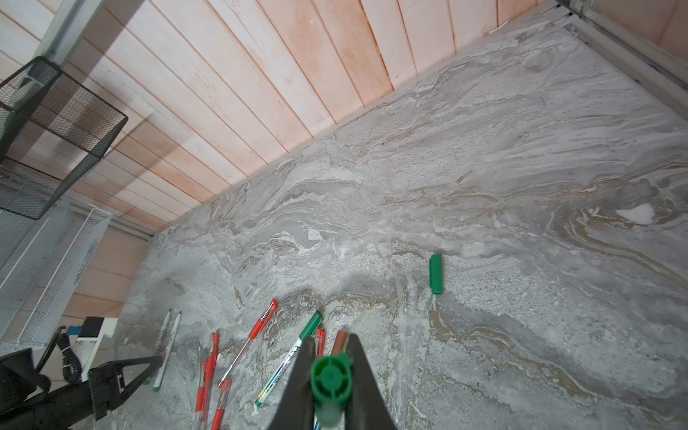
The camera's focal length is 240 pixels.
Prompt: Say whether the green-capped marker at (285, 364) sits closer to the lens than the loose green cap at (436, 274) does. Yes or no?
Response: No

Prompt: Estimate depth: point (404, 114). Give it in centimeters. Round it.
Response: 43

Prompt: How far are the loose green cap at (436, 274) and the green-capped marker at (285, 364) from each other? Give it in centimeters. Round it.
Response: 24

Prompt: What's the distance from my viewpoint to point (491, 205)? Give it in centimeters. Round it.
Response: 28

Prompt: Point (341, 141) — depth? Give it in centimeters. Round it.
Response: 49

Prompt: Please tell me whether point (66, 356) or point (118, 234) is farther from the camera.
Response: point (118, 234)

